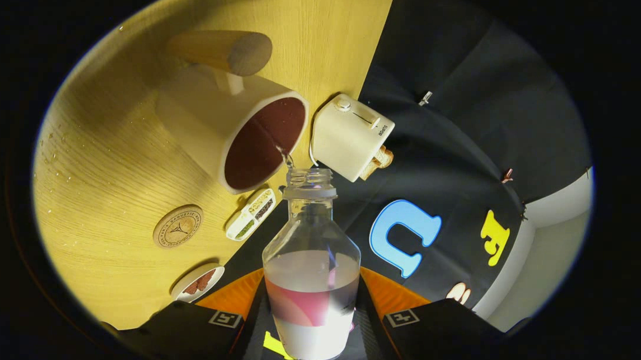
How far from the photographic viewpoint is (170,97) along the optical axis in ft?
0.302

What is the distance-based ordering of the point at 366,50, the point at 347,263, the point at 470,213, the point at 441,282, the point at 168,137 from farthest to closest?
the point at 470,213, the point at 441,282, the point at 366,50, the point at 168,137, the point at 347,263

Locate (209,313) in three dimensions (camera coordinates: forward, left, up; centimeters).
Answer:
(5.7, 5.3, -7.2)

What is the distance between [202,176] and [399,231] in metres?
0.737

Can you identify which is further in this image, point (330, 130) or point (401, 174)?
point (401, 174)

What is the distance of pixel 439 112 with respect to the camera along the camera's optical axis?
2.972 ft

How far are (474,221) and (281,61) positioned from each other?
1.128 meters

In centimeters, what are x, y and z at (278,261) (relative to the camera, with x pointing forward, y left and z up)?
(9.8, 2.4, -5.2)

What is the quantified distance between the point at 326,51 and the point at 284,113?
0.812 ft

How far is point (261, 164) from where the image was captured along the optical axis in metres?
0.135

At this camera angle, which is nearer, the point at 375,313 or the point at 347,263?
the point at 375,313

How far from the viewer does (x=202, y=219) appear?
0.803 ft

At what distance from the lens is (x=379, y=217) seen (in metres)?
0.734

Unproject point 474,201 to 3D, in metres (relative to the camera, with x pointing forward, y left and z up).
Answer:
(0.806, -0.854, -0.125)

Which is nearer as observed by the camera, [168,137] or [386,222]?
[168,137]

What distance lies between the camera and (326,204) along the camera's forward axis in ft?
0.363

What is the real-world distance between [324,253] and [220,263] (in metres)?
0.459

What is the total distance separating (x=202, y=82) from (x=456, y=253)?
3.498ft

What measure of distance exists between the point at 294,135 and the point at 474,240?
110.5 centimetres

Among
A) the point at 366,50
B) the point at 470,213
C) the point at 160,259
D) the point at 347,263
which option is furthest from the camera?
the point at 470,213

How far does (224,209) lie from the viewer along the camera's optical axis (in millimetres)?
298

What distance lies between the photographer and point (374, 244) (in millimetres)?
692

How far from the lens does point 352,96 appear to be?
538mm
